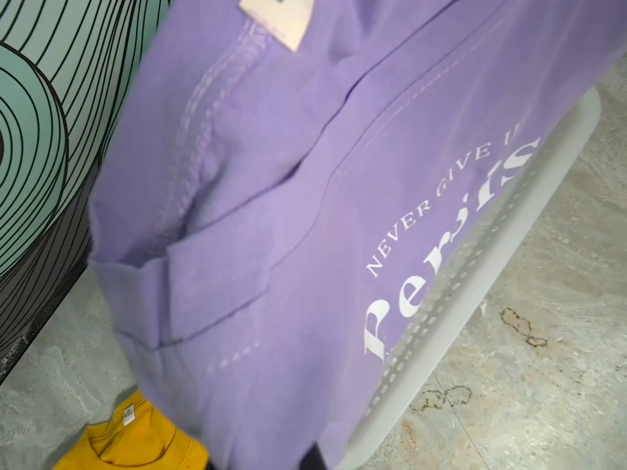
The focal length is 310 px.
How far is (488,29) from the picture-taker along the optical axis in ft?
0.480

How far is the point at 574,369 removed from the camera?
0.319m

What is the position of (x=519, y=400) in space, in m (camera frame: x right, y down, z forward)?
(0.190, 0.147, 0.315)

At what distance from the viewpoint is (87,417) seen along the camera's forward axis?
0.338m

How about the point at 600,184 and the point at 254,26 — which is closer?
the point at 254,26

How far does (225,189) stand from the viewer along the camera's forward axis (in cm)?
6.5

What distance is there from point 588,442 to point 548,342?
82 millimetres

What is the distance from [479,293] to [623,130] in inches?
10.47

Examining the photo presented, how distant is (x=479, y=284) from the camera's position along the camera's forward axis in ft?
0.795

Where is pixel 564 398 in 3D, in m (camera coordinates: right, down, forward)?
(0.226, 0.142, 0.314)

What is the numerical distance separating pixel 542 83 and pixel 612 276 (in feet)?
0.781

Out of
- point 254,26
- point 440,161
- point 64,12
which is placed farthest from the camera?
point 64,12

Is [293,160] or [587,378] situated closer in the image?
[293,160]

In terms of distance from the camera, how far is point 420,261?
0.189 metres

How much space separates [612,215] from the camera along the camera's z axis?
34.9 centimetres

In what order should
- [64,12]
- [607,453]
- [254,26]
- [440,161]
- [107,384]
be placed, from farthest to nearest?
[107,384] → [607,453] → [64,12] → [440,161] → [254,26]

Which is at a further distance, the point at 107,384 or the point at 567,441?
the point at 107,384

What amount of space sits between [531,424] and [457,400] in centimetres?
6.1

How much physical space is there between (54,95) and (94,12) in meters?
0.087

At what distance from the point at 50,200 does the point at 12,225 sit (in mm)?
48

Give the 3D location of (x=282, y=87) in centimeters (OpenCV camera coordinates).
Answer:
(-0.8, -3.1, 7.2)

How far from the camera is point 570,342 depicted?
325 millimetres

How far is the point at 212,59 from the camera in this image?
6.2 cm
